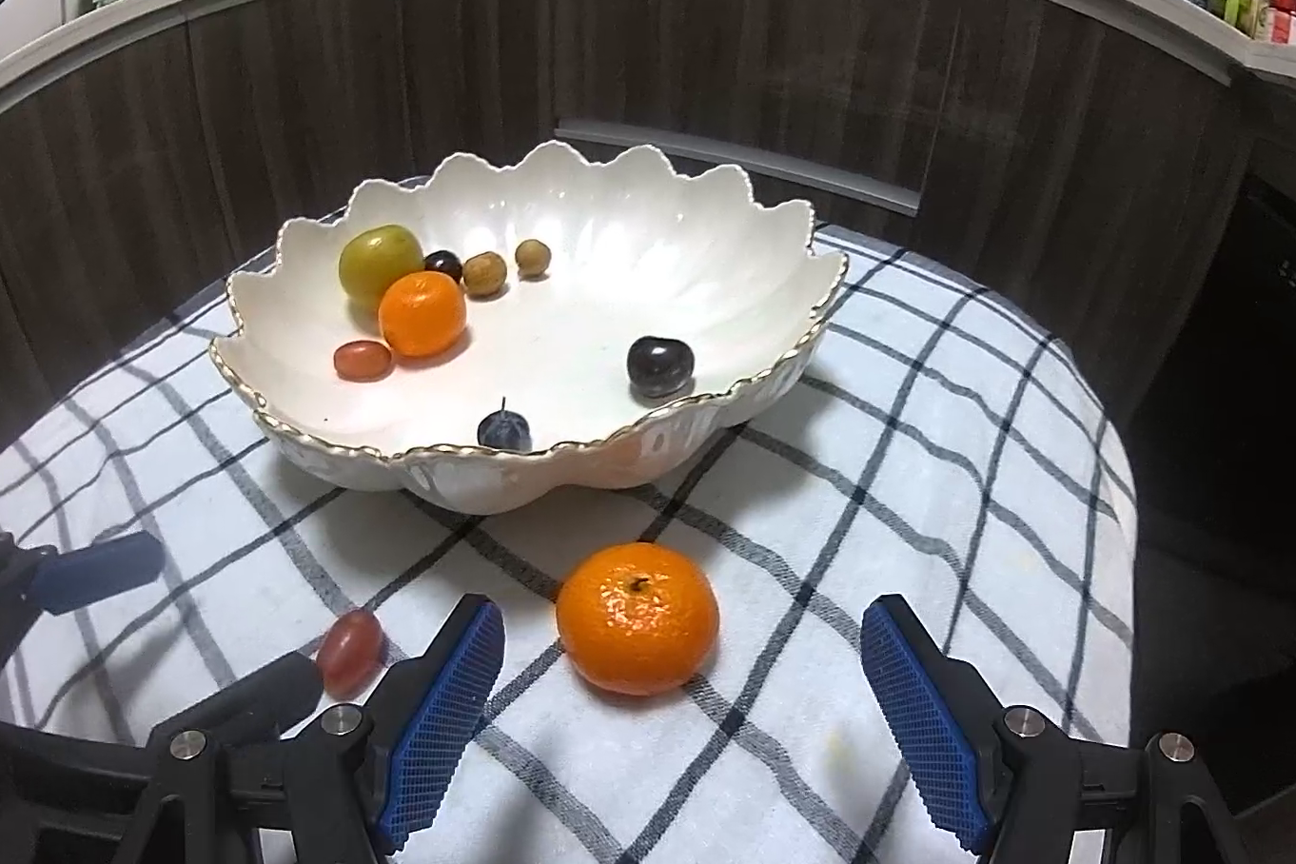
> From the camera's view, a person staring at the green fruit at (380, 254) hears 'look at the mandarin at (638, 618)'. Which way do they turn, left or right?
Right.
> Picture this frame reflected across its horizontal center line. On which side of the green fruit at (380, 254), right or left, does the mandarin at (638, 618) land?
Right.
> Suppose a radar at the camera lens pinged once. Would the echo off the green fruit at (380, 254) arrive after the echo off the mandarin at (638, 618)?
Yes.
